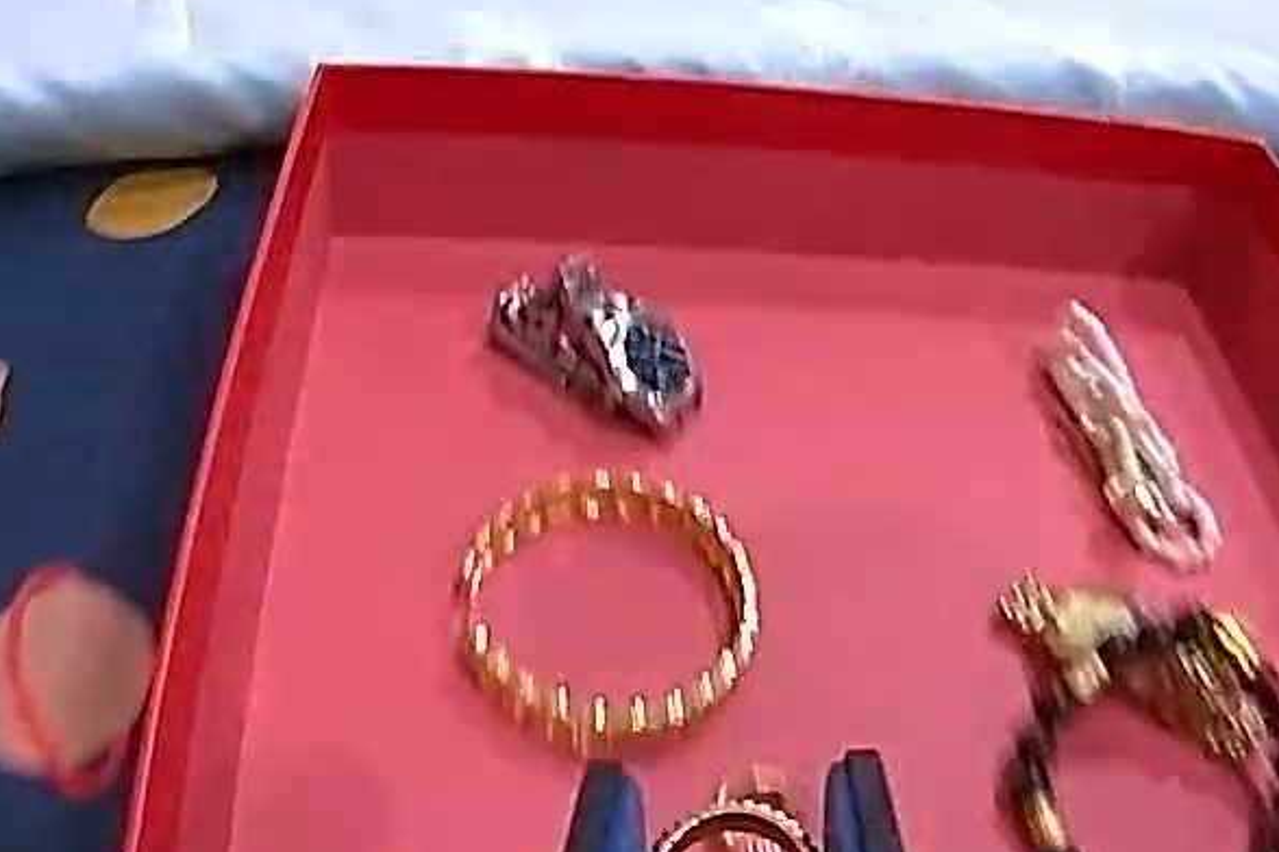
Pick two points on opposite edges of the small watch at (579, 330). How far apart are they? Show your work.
Actual size ≈ 4.8 cm
Edges: (514, 285), (696, 411)
Apparent size = √((696 − 514)² + (411 − 285)²) = 221 px
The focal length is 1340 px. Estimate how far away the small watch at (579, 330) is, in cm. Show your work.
Depth = focal length × actual size ÷ apparent size = 1340 × 4.8 ÷ 221 = 29.1 cm
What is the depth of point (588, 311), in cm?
27.9
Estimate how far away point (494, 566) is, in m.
0.254
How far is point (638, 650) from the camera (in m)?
0.246
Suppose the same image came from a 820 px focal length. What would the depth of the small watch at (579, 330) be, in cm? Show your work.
Depth = focal length × actual size ÷ apparent size = 820 × 4.8 ÷ 221 = 17.8 cm
